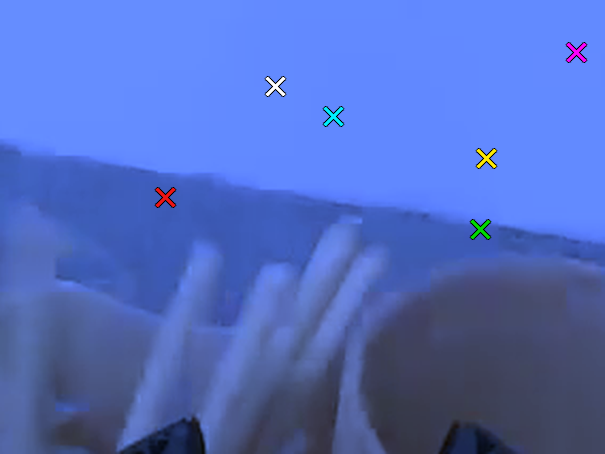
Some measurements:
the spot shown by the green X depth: 51.3 cm
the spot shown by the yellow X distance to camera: 52.4 cm
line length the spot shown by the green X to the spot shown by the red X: 16.7 cm
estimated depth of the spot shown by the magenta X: 49.0 cm
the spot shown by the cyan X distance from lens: 51.1 cm
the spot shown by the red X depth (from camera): 48.3 cm
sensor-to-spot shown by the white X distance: 50.3 cm
